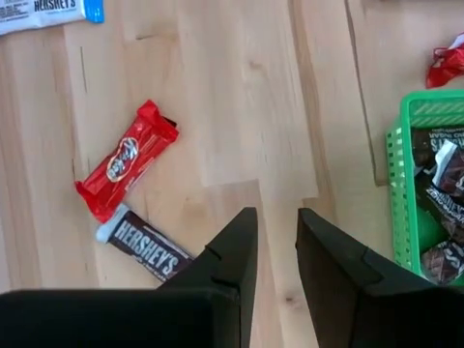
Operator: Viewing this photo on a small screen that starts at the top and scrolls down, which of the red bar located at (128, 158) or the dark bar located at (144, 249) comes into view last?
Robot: the dark bar
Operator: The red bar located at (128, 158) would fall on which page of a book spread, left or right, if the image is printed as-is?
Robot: left
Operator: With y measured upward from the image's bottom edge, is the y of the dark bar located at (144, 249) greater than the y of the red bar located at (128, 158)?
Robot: no
